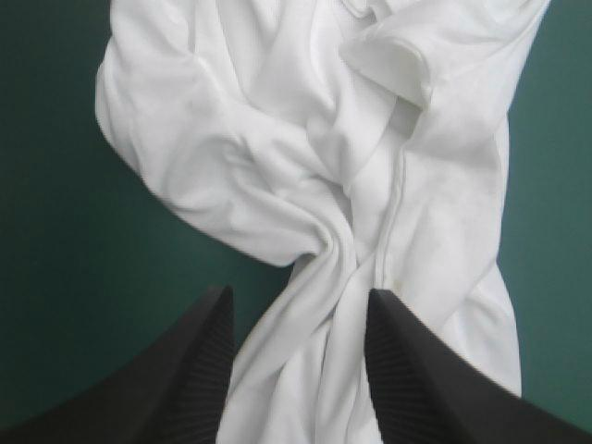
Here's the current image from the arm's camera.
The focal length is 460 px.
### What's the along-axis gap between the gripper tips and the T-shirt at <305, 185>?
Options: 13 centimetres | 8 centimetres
13 centimetres

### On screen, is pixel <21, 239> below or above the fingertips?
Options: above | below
above

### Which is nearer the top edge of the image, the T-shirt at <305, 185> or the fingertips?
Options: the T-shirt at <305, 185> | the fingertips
the T-shirt at <305, 185>

